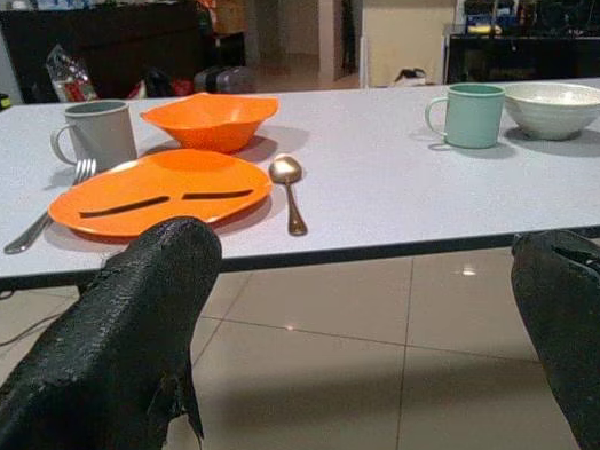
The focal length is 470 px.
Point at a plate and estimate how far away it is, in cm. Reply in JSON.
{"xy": [205, 186], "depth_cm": 53.0}
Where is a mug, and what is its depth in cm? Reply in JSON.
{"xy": [475, 103], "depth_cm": 61.6}
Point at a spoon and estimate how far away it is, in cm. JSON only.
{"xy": [284, 170], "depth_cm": 55.4}
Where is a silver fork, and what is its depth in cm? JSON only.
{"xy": [86, 166], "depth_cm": 57.3}
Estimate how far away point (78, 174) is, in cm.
56.4
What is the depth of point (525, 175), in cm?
56.0
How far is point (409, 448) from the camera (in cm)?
97.8
